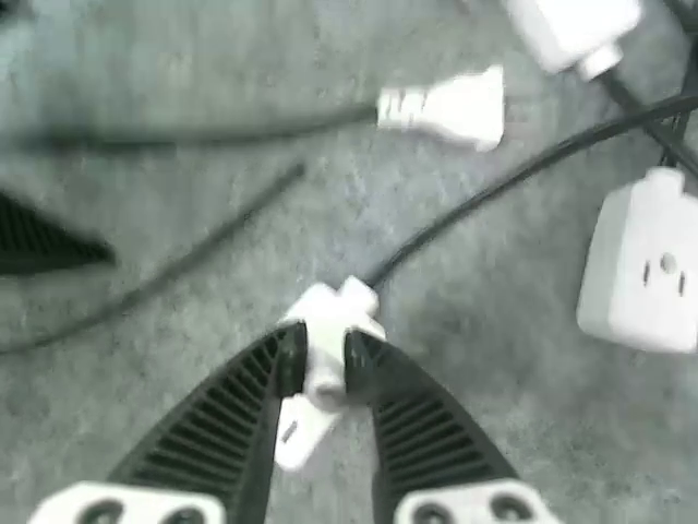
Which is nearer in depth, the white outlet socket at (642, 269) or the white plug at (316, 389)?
The white plug

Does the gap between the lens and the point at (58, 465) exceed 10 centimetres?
Yes

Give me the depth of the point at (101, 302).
14.5 centimetres

